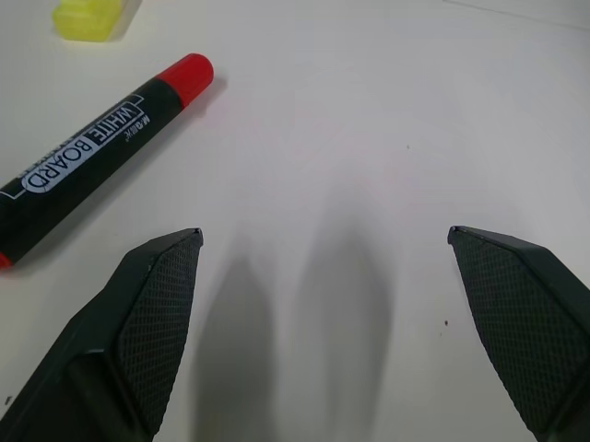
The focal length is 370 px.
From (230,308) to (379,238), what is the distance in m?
0.058

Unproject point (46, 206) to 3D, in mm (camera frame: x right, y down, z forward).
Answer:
(-76, -5, 113)

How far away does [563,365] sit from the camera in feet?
0.197

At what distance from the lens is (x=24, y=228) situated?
0.108m

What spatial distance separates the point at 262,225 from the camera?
5.14 inches

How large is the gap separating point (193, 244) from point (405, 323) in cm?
7.0

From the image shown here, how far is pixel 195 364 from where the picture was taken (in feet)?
0.334

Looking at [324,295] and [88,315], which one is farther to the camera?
[324,295]

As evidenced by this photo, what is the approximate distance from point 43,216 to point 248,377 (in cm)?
8.0

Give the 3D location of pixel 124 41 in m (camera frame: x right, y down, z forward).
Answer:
(-0.089, -0.096, 0.193)

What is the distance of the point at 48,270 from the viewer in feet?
0.373

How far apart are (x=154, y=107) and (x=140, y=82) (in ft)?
0.130

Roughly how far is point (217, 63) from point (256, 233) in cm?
10.7

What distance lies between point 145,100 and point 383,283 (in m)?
0.113

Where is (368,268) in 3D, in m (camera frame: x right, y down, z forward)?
(0.027, 0.016, 0.125)

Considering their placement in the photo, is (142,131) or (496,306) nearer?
(496,306)

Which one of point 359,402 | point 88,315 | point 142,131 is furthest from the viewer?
point 142,131

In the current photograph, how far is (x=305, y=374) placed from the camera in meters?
0.104

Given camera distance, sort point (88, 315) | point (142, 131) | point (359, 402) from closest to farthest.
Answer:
point (88, 315) → point (359, 402) → point (142, 131)

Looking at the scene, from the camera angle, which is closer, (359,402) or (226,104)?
(359,402)

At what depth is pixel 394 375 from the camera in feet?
0.349

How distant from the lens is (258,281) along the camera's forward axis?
0.389 feet

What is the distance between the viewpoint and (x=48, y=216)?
0.113 meters
